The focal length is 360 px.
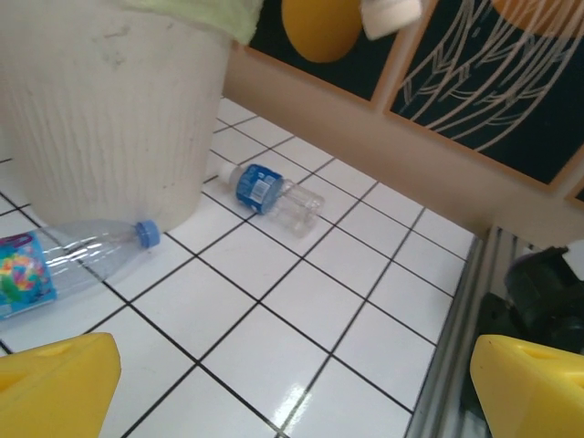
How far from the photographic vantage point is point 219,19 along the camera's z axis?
1.041 feet

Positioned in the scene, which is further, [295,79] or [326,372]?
[295,79]

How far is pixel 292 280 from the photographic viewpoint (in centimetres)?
45.9

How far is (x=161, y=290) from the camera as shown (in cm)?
40.1

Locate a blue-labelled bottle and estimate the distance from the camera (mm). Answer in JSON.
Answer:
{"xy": [269, 190], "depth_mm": 503}

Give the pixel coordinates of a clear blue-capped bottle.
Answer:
[82,260]

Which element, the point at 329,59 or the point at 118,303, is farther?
the point at 329,59

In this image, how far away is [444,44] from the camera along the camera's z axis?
0.605 m

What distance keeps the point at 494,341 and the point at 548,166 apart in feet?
2.160

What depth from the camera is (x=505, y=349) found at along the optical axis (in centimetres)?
8.2

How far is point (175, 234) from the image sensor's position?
469mm

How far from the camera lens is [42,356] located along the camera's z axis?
76 mm

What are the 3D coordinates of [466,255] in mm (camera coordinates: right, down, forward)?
(291, 58, 592)

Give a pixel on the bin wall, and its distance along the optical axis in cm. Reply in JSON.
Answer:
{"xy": [100, 101], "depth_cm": 30.8}

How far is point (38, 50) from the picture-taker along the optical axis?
0.276 meters

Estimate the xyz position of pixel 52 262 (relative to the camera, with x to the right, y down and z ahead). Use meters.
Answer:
(-0.215, 0.037, 0.324)

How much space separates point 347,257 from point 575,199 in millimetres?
420

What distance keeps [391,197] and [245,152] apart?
285 mm

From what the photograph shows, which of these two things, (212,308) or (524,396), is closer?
(524,396)
